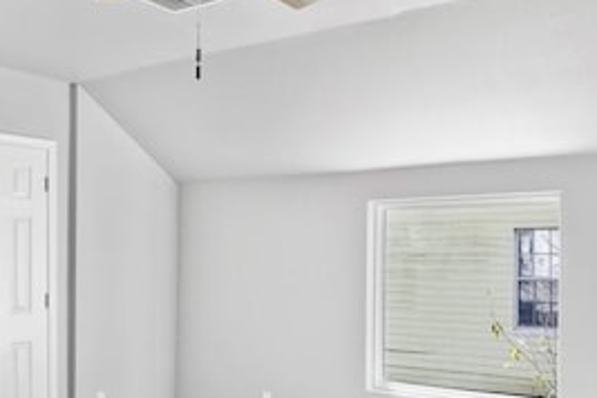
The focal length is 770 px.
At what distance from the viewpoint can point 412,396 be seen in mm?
4863

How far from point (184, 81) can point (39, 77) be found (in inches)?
38.3

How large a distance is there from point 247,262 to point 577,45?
290cm

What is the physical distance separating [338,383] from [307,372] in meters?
0.27

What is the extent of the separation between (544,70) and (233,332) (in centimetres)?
301

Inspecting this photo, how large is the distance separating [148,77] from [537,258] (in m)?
2.71

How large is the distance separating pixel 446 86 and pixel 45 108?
2.64 meters

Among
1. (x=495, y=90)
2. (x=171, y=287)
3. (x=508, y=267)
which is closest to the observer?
(x=495, y=90)

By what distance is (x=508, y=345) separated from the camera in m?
4.77

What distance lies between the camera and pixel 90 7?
3784mm

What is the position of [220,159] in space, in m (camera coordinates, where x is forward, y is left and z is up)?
(5.58, 0.56, 0.27)

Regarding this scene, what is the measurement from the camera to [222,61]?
4644 millimetres

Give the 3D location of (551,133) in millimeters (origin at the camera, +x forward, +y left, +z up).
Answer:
(4219, -1372, 347)

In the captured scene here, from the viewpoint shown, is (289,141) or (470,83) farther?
(289,141)

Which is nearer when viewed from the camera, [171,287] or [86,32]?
[86,32]

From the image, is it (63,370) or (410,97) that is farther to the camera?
(63,370)

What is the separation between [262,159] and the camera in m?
5.40

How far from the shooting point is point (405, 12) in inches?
149

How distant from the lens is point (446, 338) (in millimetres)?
5016

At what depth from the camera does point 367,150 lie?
4.91 m

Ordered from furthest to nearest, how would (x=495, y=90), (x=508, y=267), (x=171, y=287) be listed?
(x=171, y=287)
(x=508, y=267)
(x=495, y=90)

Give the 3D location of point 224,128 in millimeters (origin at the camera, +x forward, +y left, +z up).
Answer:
(5230, 496, 460)

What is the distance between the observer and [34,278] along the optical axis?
5010mm
